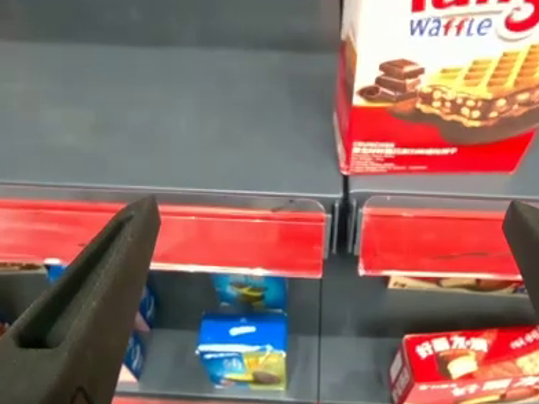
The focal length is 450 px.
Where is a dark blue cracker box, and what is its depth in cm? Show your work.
Location: (241, 342)
Edges: (197, 350), (286, 350)
Apparent size = 286 - 197 = 89 px
Real size ~ 9.6 cm
Depth = focal length * real size / apparent size = 450 * 9.6 / 89 = 48.5 cm
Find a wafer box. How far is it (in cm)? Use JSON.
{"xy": [462, 47], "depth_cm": 18.8}
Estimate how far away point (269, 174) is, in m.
0.256
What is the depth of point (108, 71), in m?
0.315
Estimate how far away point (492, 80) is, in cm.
20.2
